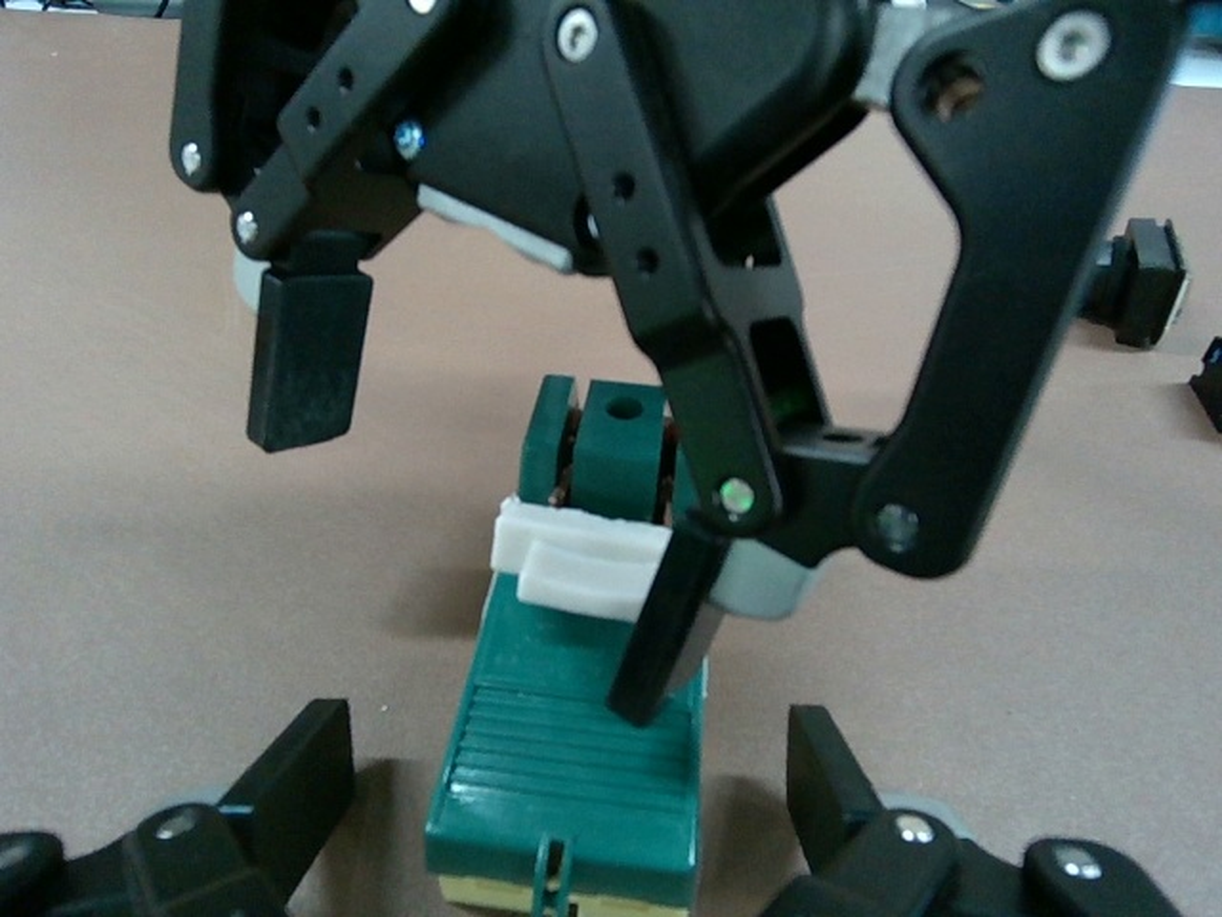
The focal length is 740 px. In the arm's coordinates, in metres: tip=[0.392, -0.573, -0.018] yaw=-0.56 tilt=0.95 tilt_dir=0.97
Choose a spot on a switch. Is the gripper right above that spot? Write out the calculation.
Switch: at (575, 747)
Spot straight below the gripper: (570, 746)
Offset right in the image ≈ 0.002 m
Offset up in the image ≈ -0.022 m
Image right, in the arm's axes = (cos(yaw), sin(yaw)) = (cos(-0.56), sin(-0.56)) = (0.847, -0.531)
Image up, in the arm's axes = (-sin(yaw), cos(yaw)) = (0.531, 0.847)
Move = offset right × image right + offset up × image up = 0.002 × (0.847, -0.531) + (-0.022) × (0.531, 0.847) = (-0.010, -0.020) m
New position = tip + move = (0.392, -0.573) + (-0.010, -0.020) = (0.382, -0.593) m
Length of the move = √((-0.010)² + (-0.020)²) = 0.022 m
Lined up (within 0.02 m)? 0.022 ≥ 0.02, so no
